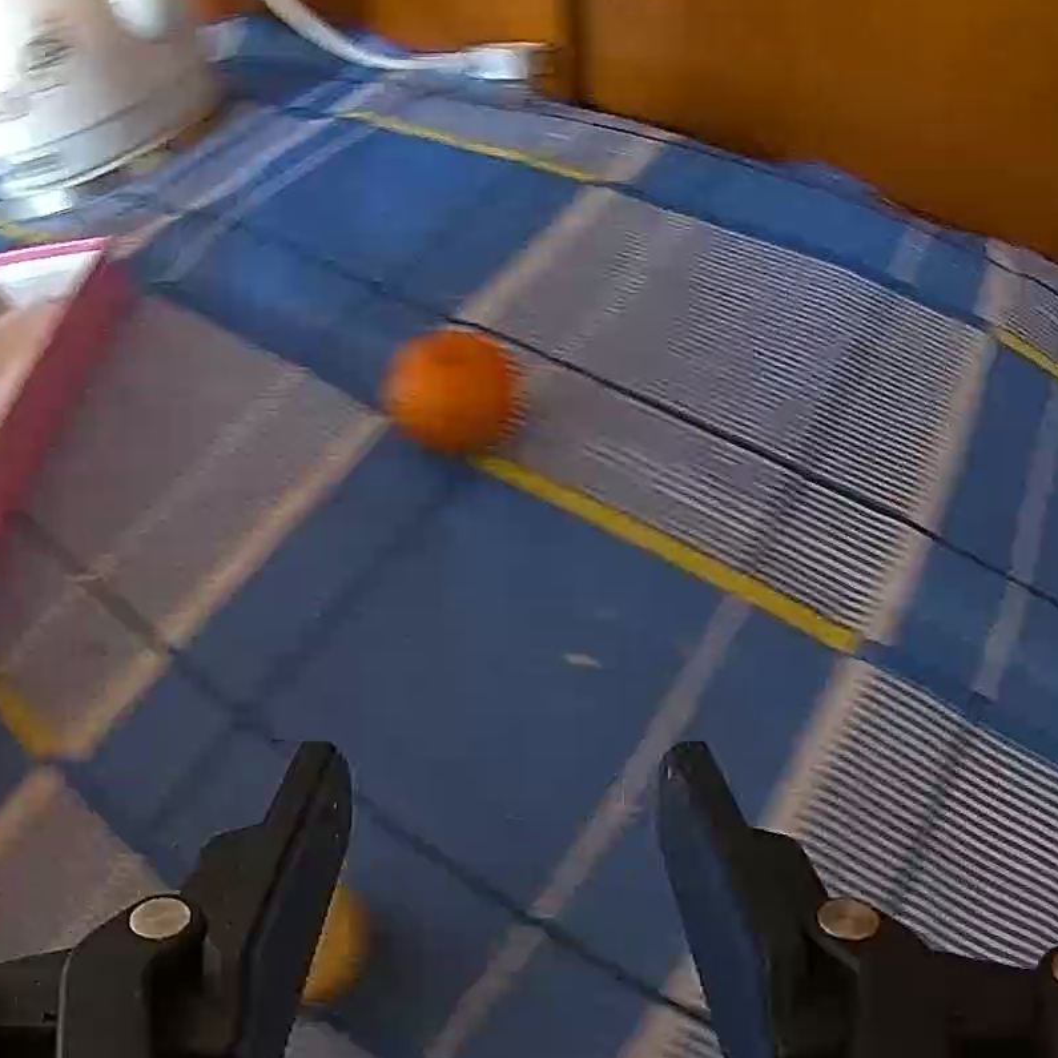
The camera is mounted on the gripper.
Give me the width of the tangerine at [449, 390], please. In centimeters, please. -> I'd estimate 4.2 centimetres.
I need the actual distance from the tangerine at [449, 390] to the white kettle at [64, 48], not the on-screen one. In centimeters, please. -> About 29.7 centimetres apart.
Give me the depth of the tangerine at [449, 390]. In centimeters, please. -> Somewhere near 24.0 centimetres.
